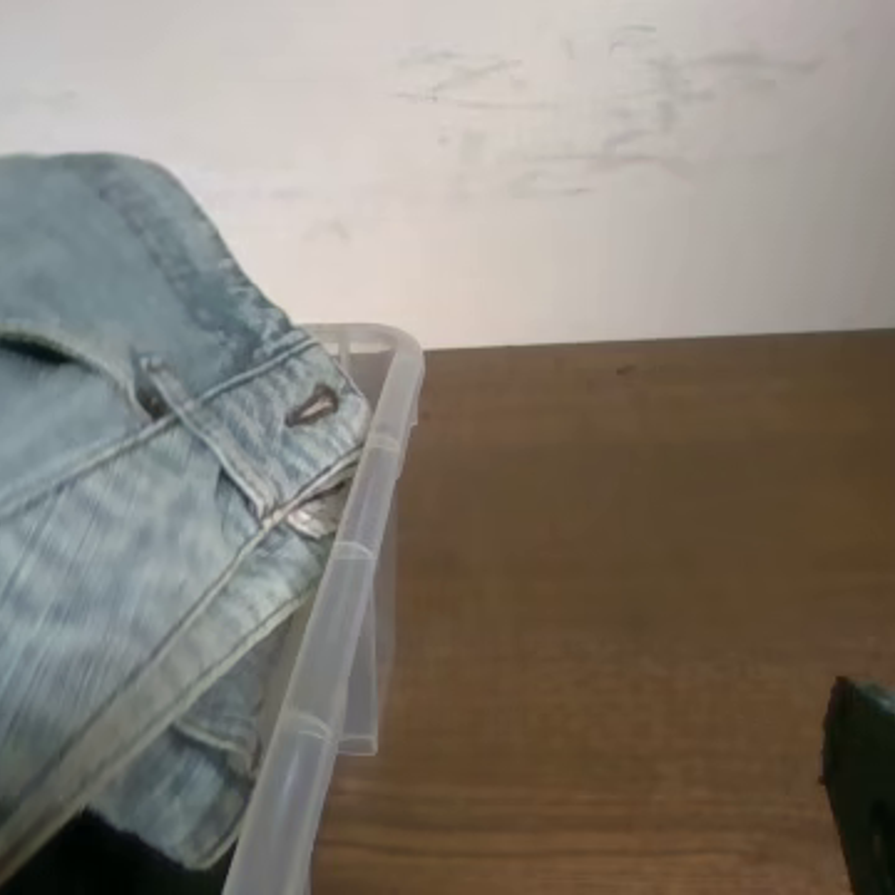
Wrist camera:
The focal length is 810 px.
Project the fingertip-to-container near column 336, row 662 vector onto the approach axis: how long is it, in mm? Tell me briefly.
About 57 mm along the axis.
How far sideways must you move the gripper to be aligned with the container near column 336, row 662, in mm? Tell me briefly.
Roughly 7 mm left for the container near column 336, row 662.
